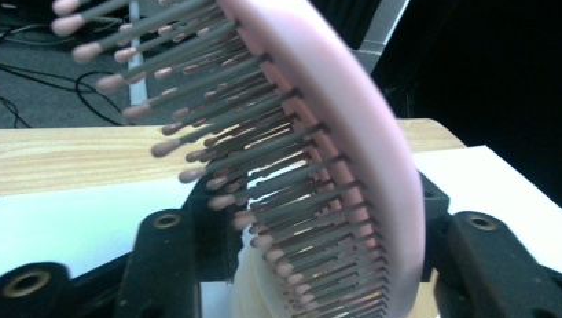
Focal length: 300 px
The holder near (250,299) — depth? No need to be exact. Answer in a sentence.
Answer: That's 14 centimeters.
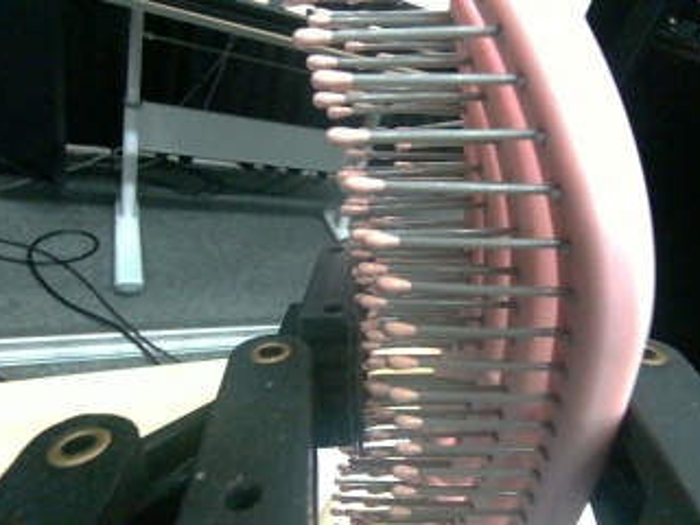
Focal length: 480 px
Point (276,101) — depth? No need to be exact. Answer in a sentence.
Answer: That's 164 centimeters.
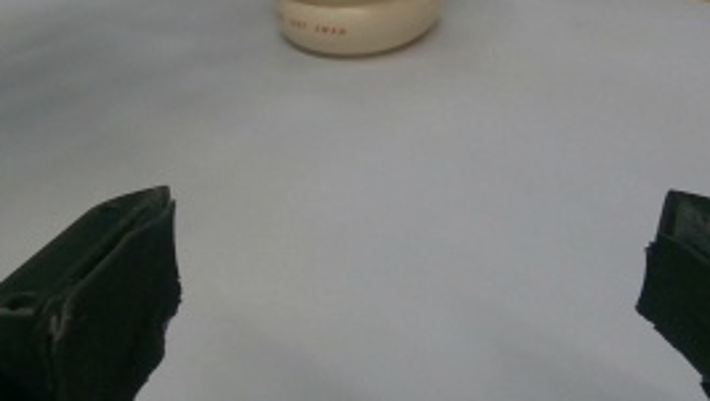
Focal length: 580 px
Point (533,290) — depth? No need to be exact. Answer in a sentence.
Answer: That's 20 centimeters.
